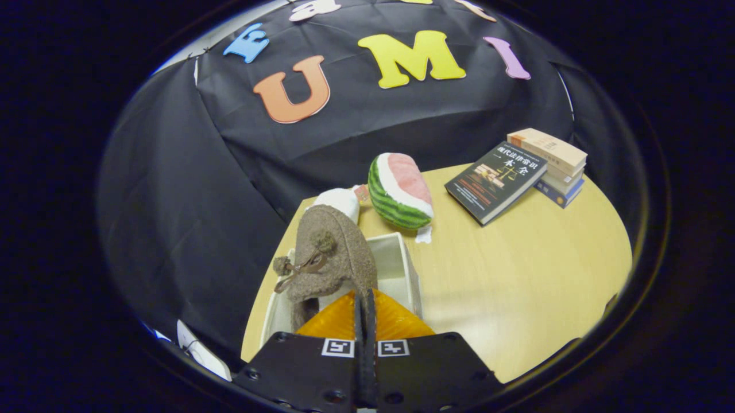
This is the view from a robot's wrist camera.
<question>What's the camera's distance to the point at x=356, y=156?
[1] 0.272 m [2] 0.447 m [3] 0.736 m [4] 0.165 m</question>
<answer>3</answer>
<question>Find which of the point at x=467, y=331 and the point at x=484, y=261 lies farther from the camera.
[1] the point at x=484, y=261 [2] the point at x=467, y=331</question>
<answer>1</answer>
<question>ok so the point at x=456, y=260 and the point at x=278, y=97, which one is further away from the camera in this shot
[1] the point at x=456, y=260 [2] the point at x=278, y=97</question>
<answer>2</answer>
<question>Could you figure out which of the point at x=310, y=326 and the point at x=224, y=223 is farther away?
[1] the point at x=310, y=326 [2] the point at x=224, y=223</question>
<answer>2</answer>
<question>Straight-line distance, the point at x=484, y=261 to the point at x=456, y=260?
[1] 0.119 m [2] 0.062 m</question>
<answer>2</answer>
